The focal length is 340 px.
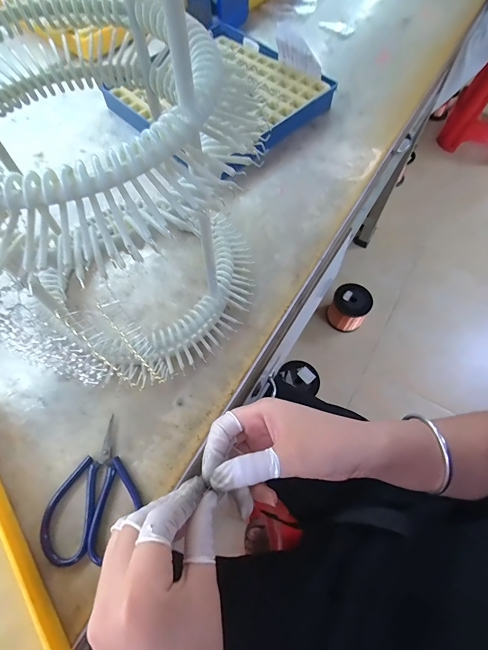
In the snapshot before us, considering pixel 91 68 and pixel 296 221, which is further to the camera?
pixel 296 221

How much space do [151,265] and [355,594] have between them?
16.38 inches

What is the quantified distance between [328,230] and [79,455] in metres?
0.377

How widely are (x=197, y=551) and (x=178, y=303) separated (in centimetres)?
25.8

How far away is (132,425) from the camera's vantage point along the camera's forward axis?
13.12 inches

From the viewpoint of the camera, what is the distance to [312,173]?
0.502 m

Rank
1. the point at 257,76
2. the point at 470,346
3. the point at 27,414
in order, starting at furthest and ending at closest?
the point at 470,346
the point at 257,76
the point at 27,414

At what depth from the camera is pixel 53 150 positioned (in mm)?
533

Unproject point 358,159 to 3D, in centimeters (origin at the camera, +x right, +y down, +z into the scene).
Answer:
(17.2, -24.8, 51.5)

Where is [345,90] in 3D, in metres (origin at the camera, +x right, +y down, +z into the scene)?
(0.177, -0.412, 0.604)

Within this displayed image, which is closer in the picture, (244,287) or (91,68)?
(91,68)

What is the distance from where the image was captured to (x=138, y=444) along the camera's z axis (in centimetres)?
32.5

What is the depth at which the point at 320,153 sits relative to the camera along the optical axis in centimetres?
52.2

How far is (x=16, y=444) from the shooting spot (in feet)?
1.066

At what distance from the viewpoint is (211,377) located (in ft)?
1.157

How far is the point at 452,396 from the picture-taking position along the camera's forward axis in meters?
1.274

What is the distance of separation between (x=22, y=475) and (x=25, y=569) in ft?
0.266

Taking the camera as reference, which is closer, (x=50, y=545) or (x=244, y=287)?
(x=50, y=545)

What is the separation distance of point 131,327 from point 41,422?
12.6 cm

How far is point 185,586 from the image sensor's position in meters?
0.185

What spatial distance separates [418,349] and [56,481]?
131.5 centimetres

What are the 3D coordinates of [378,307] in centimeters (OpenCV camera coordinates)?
(53.2, -6.9, 136.0)

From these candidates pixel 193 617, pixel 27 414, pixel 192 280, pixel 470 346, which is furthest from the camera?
pixel 470 346
